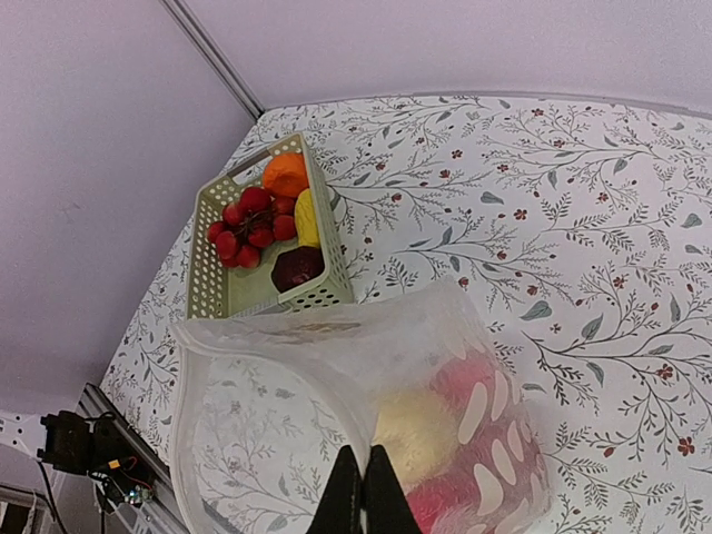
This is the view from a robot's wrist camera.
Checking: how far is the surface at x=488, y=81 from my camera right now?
54.6 cm
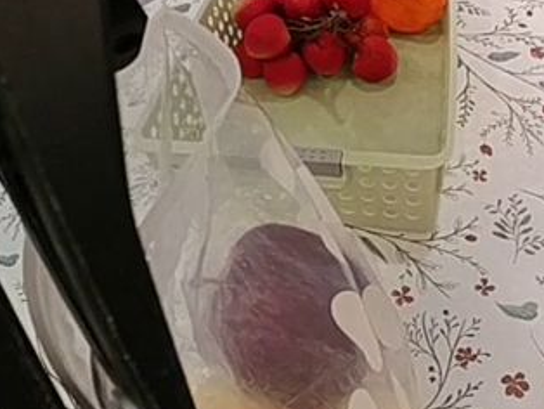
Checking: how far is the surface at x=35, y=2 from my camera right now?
6.1 cm
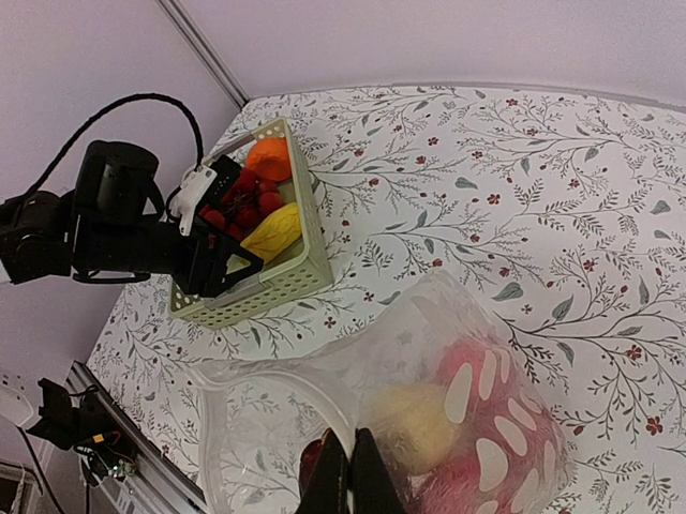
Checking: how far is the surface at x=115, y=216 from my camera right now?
27.9 cm
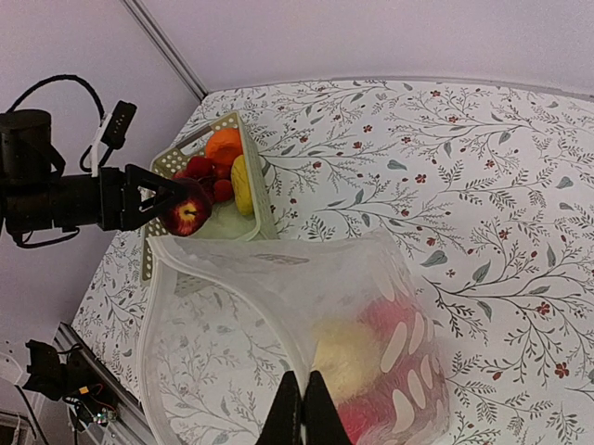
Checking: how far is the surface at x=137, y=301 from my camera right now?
51.9 cm
